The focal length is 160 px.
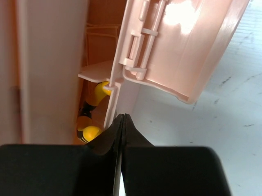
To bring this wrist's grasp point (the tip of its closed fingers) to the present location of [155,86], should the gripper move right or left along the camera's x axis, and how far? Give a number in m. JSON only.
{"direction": "right", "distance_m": 0.023}

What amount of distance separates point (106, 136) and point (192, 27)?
3.12 inches

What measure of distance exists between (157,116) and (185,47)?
142 millimetres

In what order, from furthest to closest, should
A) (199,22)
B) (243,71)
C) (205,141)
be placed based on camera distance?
(205,141) > (243,71) > (199,22)

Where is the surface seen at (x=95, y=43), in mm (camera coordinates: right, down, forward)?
(-45, -74, 206)

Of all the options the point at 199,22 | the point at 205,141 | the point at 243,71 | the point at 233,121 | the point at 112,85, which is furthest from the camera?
the point at 205,141

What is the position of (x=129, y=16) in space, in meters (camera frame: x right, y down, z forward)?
(-0.001, -0.048, 0.091)

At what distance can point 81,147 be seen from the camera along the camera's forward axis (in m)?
0.035

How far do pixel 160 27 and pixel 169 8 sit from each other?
0.011 metres

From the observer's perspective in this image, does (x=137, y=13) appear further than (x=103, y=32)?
No

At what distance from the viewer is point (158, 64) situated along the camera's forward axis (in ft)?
0.343

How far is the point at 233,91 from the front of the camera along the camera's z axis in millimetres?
181

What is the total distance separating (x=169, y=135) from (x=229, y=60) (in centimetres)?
12.2

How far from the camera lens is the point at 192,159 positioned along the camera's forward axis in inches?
1.28

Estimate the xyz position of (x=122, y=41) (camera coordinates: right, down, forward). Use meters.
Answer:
(-0.005, -0.036, 0.097)

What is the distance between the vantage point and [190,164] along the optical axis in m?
0.032

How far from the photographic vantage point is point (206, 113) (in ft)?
0.656

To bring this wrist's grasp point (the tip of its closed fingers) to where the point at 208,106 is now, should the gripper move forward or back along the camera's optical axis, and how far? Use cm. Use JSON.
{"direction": "forward", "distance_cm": 4.7}

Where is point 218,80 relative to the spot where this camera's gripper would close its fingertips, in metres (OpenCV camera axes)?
(0.106, -0.039, 0.033)

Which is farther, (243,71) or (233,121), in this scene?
(233,121)

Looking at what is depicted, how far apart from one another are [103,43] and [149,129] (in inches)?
5.31

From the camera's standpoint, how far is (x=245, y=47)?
163mm

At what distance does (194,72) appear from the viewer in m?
0.096

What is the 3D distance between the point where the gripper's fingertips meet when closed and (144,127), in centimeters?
9.7

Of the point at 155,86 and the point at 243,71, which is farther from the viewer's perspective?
the point at 243,71

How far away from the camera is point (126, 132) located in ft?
0.329

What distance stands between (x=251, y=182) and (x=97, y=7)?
298mm
